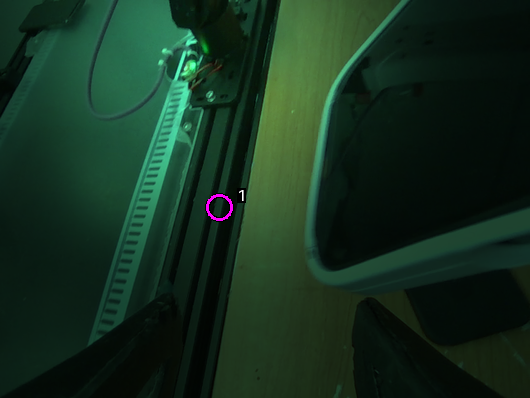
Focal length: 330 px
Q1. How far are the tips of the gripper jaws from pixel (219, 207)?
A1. It measures 271 millimetres.

